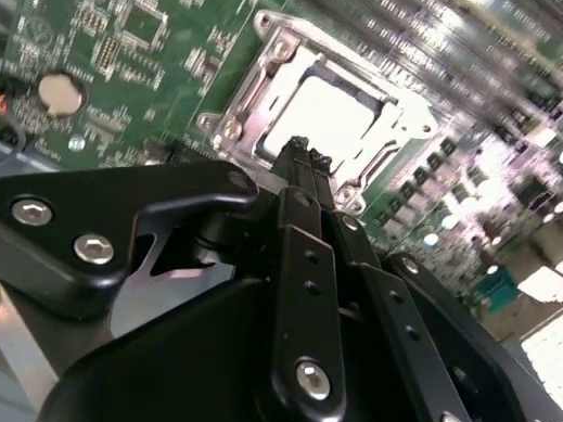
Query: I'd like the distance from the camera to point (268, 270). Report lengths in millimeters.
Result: Roughly 93 mm.
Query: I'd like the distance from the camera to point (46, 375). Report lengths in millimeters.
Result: Roughly 63 mm.
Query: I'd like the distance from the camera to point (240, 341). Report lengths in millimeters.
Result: Roughly 73 mm.
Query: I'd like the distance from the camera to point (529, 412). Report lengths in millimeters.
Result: Roughly 82 mm.
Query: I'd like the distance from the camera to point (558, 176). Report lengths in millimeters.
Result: Roughly 230 mm.
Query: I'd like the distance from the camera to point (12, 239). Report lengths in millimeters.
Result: Roughly 65 mm.
